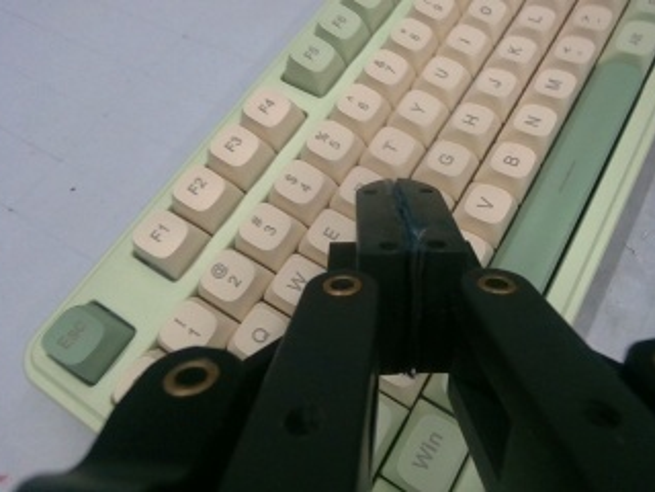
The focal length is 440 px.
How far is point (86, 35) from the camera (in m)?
0.244
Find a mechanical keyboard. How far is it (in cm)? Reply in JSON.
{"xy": [244, 240], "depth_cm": 13.8}
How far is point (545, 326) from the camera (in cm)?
6.7
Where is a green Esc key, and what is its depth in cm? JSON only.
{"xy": [89, 341], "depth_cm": 12.7}
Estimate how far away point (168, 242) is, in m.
0.138
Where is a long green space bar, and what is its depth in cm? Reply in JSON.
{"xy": [578, 154], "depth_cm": 14.7}
